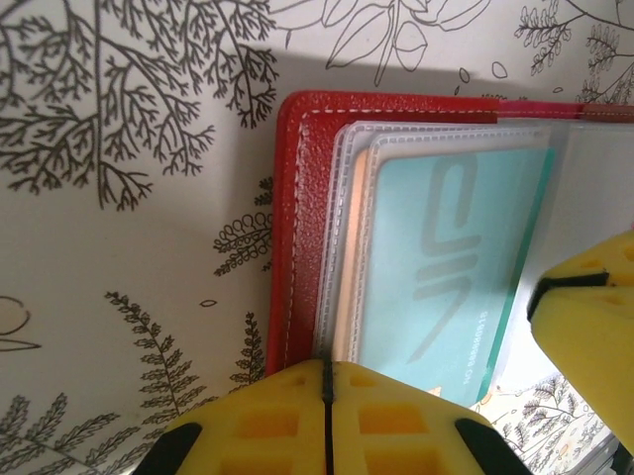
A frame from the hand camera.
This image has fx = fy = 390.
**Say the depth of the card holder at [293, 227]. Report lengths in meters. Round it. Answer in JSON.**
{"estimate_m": 0.07}

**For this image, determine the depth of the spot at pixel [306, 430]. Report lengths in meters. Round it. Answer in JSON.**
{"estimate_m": 0.06}

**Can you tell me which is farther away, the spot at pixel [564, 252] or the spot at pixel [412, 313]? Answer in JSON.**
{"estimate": "spot at pixel [564, 252]"}

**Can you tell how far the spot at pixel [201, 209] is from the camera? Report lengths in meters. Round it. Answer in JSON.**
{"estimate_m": 0.07}

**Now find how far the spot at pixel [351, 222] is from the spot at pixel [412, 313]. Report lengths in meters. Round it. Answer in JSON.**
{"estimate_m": 0.03}

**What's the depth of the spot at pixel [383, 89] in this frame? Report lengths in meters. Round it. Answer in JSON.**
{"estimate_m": 0.08}

